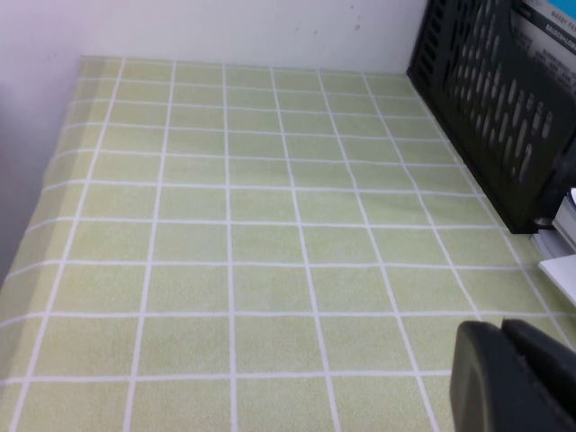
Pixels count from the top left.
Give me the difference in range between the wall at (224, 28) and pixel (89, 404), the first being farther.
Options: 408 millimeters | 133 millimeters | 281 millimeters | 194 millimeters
281 millimeters
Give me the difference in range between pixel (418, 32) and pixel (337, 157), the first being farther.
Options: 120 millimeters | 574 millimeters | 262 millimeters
120 millimeters
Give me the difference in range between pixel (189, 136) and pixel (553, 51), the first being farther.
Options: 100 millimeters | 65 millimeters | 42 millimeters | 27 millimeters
65 millimeters
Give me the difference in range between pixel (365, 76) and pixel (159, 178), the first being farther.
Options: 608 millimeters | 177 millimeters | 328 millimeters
177 millimeters
